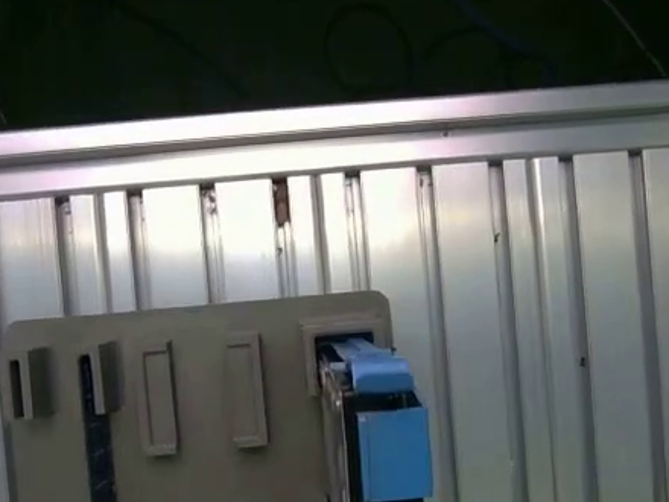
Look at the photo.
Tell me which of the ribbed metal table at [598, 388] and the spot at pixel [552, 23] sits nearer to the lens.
The ribbed metal table at [598, 388]
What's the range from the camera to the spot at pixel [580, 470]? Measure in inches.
13.0 inches
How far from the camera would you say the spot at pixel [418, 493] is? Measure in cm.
16.9 centimetres
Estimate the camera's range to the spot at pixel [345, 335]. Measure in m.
0.292 metres
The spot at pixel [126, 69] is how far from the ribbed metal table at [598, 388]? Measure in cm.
106.8 centimetres
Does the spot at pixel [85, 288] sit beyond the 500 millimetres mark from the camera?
No
